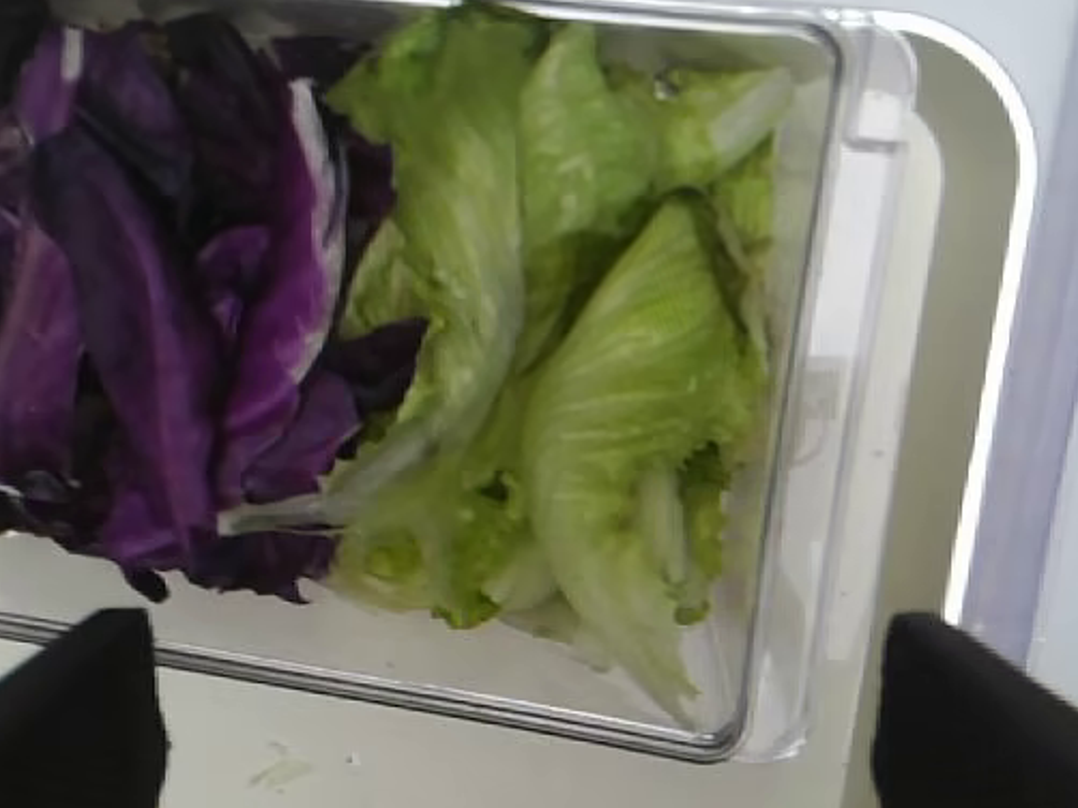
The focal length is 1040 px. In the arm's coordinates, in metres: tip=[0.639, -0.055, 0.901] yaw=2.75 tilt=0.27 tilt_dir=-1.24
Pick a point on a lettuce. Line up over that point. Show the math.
Lettuce: pixel (578, 349)
Where the gripper would land: (593, 502)
Gap right in the image: about -0.002 m
Gap up in the image: about 0.029 m
Image right, in the arm's axes = (cos(yaw), sin(yaw)) = (cos(2.75), sin(2.75)) = (-0.924, 0.382)
Image up, in the arm's axes = (-sin(yaw), cos(yaw)) = (-0.382, -0.924)
Move = gap right * image right + gap up * image up = -0.002 * (-0.924, 0.382) + 0.029 * (-0.382, -0.924) = (-0.009, -0.028) m
Target = tip + move = (0.639, -0.055) + (-0.009, -0.028) = (0.630, -0.083) m
Distance to move = sqrt((-0.009)^2 + (-0.028)^2) = 0.029 m
Lined up before the move (within 0.02 m)? 0.029 >= 0.02, so no
